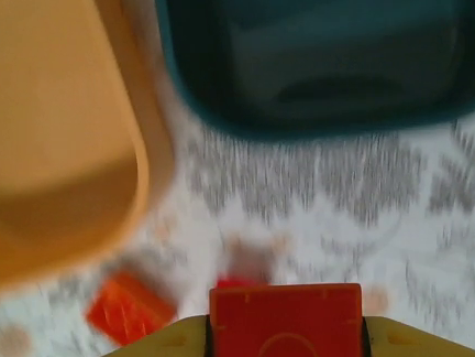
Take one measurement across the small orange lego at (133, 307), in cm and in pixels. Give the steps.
Actual size ≈ 3.6 cm
Edge pixels: (113, 339), (147, 288)
Apparent size = √((147 − 113)² + (339 − 288)²) = 61 px
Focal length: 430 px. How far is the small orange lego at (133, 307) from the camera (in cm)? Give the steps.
Depth = focal length × actual size / apparent size = 430 × 3.6 / 61 = 25.4 cm
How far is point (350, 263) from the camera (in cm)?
26.0
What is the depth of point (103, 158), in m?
0.271
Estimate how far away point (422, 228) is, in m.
0.253
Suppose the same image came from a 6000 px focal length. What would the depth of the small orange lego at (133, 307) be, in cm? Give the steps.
Depth = focal length × actual size / apparent size = 6000 × 3.6 / 61 = 354.1 cm
